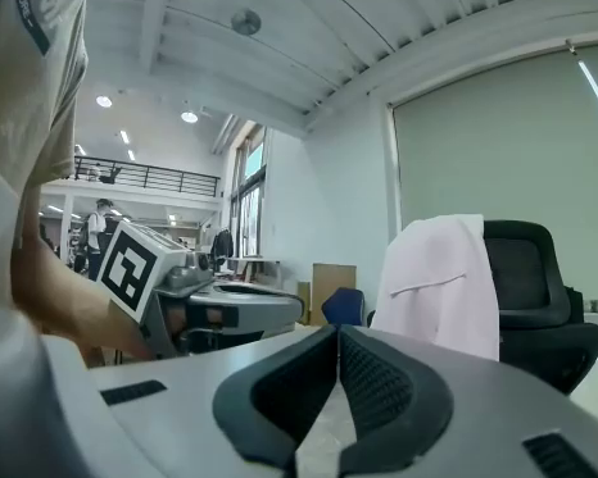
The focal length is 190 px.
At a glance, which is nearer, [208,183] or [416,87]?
[416,87]

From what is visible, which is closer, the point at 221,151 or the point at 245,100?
the point at 245,100

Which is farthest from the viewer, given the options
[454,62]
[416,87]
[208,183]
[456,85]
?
[208,183]

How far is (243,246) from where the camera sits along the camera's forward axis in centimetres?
521.7

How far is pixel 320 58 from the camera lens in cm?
144.5

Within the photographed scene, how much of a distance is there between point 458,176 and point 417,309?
142.0 cm

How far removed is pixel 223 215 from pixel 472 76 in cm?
678.2

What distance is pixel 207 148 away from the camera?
270.18 inches

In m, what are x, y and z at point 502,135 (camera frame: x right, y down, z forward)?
(1.393, -0.737, 0.792)

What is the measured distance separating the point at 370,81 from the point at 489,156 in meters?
1.309

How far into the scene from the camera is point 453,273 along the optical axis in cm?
23.8

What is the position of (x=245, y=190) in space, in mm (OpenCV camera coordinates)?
(-1517, -1347, 5402)

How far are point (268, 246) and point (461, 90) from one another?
317.2cm

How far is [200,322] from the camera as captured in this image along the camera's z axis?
165 mm

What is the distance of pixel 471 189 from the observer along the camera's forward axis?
1028 millimetres

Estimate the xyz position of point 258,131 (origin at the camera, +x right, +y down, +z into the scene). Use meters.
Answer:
(-1.286, -3.147, 5.341)

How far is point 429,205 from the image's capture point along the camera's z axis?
131.3cm

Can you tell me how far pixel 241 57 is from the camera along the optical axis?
58.71 inches

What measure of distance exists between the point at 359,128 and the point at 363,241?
1128mm

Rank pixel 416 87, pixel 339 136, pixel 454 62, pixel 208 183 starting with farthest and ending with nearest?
pixel 208 183 > pixel 339 136 > pixel 416 87 > pixel 454 62

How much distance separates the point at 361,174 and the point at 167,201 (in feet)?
22.816

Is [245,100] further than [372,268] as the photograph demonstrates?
Yes

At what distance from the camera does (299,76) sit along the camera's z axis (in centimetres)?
171.8
